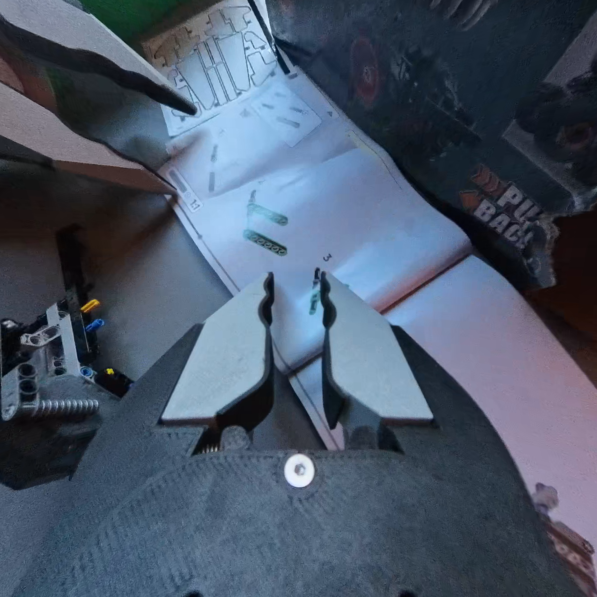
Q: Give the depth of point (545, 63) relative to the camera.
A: approximately 2.9 in
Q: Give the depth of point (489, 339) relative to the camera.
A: approximately 5.2 in
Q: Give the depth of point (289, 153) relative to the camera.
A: approximately 7.0 in
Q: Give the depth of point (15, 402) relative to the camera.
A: approximately 3.8 in
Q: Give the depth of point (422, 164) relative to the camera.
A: approximately 5.5 in
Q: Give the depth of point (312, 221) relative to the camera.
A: approximately 6.4 in
